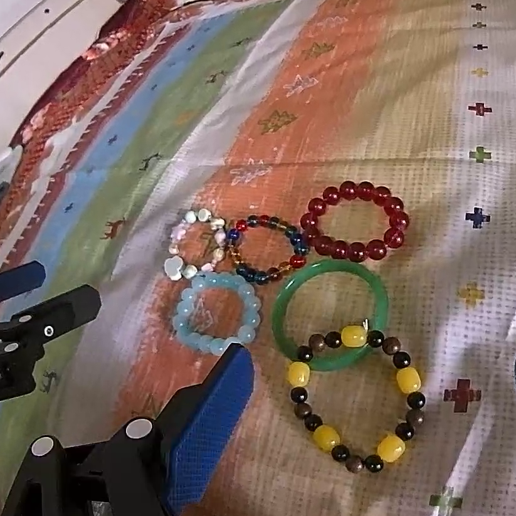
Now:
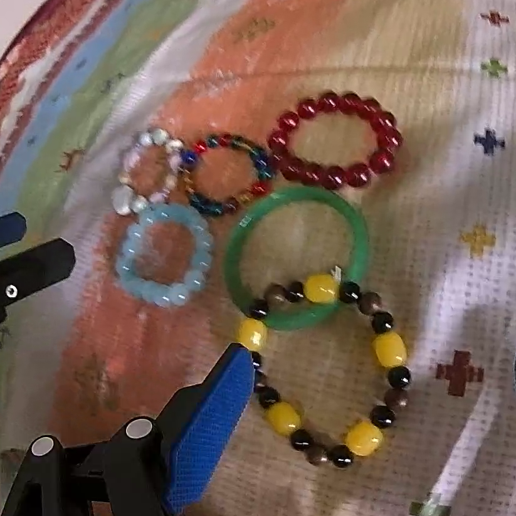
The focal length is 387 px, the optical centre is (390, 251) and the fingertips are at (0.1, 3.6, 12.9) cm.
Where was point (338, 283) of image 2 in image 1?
[366, 332]
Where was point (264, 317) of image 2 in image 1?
[308, 361]
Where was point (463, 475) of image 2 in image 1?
[470, 472]
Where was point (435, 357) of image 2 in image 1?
[443, 384]
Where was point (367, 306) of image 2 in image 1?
[389, 348]
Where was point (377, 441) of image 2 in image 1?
[401, 450]
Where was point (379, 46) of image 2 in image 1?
[385, 140]
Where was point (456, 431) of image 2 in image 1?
[463, 438]
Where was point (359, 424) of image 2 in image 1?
[386, 438]
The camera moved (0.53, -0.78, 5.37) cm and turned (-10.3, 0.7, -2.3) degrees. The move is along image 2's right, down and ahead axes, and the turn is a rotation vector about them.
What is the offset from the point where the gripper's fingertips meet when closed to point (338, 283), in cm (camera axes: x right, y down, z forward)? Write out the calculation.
Match in image 1: (366, 332)
Lens distortion: small
Without the rotation = (366, 332) rotated by (10.3, -0.7, 2.3) degrees = (360, 260)
Parallax in y = 260 − 283 = -23 px
Pixels from centre = 260 − 251 = 9 px
Depth = (focal length × move down − pixels from centre × move ahead) ÷ parallax = (387 × (-0.78) − 9 × 5.37) ÷ (-23) = (-301.86 − 48.33) ÷ (-23) = -350.19 ÷ (-23) = 15.2 cm
Right of the camera = (x − centre x) × depth ÷ focal length = (338 − 390) × 15.2 ÷ 387 = -2.0 cm
Down from the camera = (y − centre y) × depth ÷ focal length = (283 − 251) × 15.2 ÷ 387 = 1.3 cm
From the fingertips = (right, down, depth) − fingertips = (-2.0, 1.3, 15.2) − (0.1, 3.6, 12.9) = (-2.1, -2.3, 2.3) cm
Between the fingers? no
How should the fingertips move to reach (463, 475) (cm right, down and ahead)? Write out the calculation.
Match in image 1: (470, 472)
Lens distortion: large, but it mostly cancels out here
Without the rotation = (470, 472) rotated by (10.3, -0.7, 2.3) degrees = (452, 390)
Parallax in y = 390 − 475 = -85 px
Pixels from centre = 390 − 251 = 139 px
Depth = (focal length × move down − pixels from centre × move ahead) ÷ parallax = (387 × (-0.78) − 139 × 5.37) ÷ (-85) = (-301.86 − 746.43) ÷ (-85) = -1048.29 ÷ (-85) = 12.3 cm
Right of the camera ≈ 2.7 cm
Down from the camera ≈ 8.2 cm
From the fingertips = (right, down, depth) − fingertips = (2.7, 8.2, 12.3) − (0.1, 3.6, 12.9) = (2.6, 4.6, -0.6) cm
Between the fingers? no
